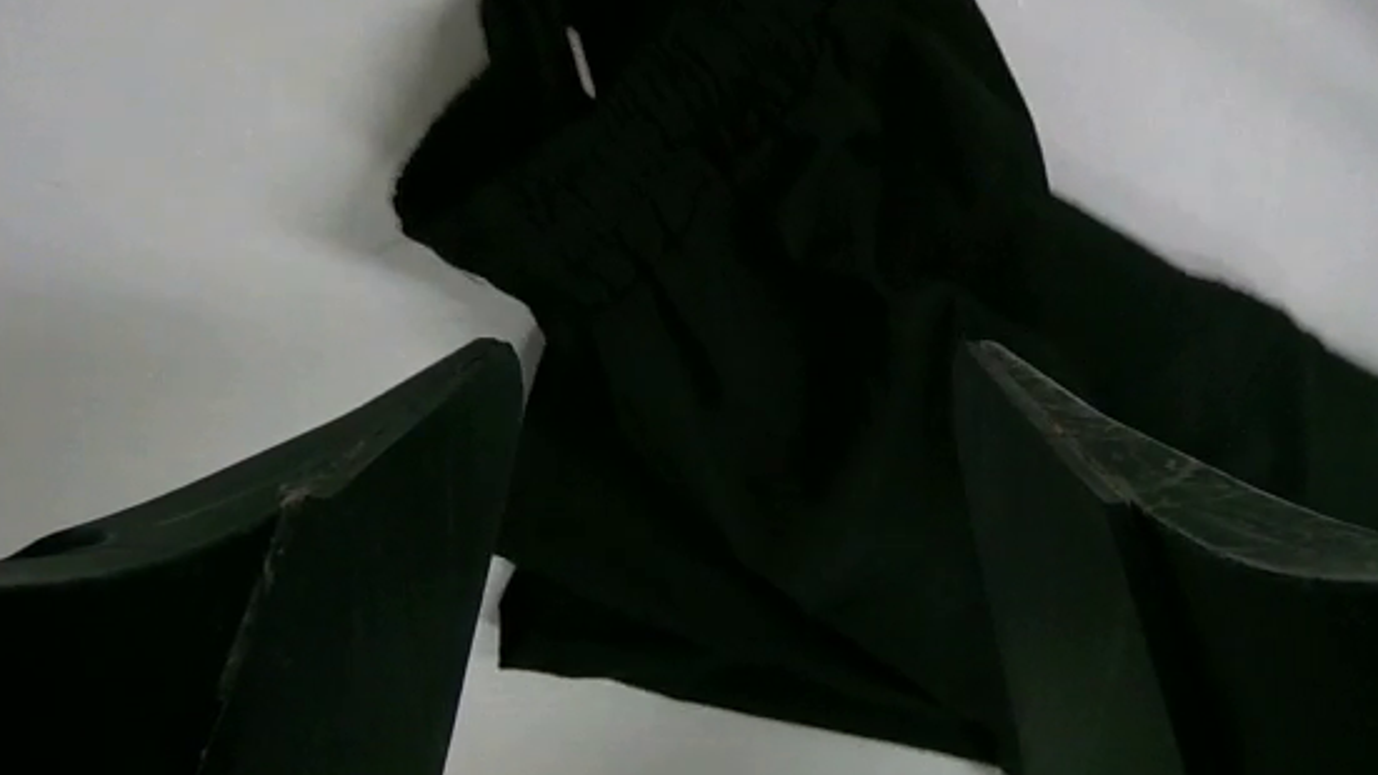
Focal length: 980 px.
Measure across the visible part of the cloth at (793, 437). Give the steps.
Actual size ≈ 23.9 cm
Opposite edges: (583, 673), (1041, 160)
Size in the image = √((1041 - 583)² + (673 - 160)²) = 688 px
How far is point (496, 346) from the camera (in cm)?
14.1
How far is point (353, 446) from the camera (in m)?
0.099
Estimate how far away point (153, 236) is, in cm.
24.8
